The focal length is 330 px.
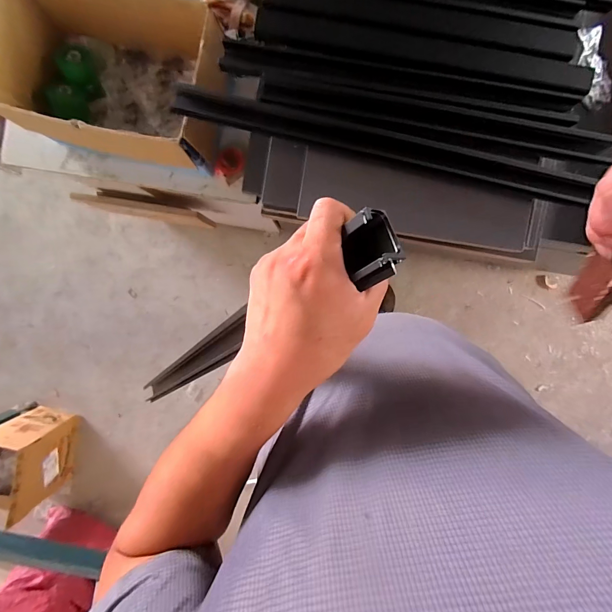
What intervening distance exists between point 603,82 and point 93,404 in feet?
6.290

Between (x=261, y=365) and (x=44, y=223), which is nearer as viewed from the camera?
(x=261, y=365)

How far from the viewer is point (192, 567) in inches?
10.76

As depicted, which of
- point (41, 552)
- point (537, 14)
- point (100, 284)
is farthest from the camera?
point (100, 284)

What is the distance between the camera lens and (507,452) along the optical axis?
0.230 m

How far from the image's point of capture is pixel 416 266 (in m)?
1.462

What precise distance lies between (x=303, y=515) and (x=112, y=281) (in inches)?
57.59

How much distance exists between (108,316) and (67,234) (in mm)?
394

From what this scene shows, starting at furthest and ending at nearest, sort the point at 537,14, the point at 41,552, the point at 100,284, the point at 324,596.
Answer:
the point at 100,284 → the point at 41,552 → the point at 537,14 → the point at 324,596

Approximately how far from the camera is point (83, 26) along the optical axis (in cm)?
60.3

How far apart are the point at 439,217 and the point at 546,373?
129.0 centimetres

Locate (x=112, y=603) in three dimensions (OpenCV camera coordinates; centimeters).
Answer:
(-14.3, 21.9, 25.9)

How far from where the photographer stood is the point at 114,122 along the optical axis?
657 mm

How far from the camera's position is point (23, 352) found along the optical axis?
1404 millimetres

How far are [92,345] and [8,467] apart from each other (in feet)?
1.618

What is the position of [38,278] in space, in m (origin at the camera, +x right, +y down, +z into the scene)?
(-1.161, -0.122, 1.422)

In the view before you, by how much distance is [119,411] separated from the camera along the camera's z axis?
1498mm

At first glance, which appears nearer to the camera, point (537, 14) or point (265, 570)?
point (265, 570)

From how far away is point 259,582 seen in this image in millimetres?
206

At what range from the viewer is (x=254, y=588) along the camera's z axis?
8.06 inches

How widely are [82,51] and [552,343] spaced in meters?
1.809

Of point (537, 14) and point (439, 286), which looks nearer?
point (537, 14)

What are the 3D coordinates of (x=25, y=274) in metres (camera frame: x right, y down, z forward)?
(-1.223, -0.140, 1.427)
